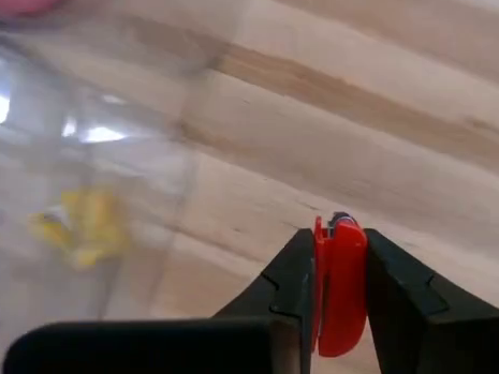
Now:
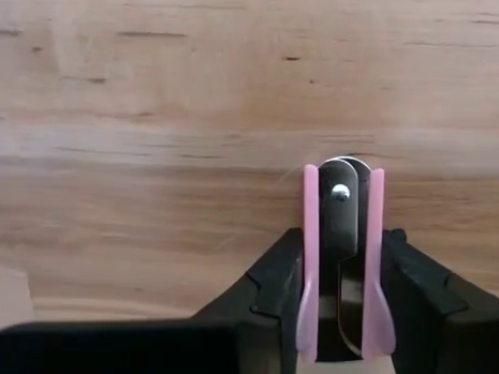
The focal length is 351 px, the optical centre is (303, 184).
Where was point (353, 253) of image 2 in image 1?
moved
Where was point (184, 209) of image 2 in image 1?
hidden
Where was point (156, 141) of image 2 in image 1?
hidden
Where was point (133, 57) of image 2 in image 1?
hidden
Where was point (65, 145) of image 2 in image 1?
hidden
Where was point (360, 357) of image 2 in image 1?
out of view
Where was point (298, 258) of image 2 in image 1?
on the gripper
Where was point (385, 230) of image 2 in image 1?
on the gripper
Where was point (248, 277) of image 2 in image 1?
on the gripper
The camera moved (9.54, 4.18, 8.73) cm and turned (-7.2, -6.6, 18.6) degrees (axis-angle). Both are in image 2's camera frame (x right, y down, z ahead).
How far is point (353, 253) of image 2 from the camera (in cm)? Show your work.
Same point in image 1: it moved, so can't triangulate
Estimated depth ≈ 9.4 cm
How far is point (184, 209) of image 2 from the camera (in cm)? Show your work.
Same point in image 1: hidden, so can't triangulate
Estimated depth ≈ 10.5 cm
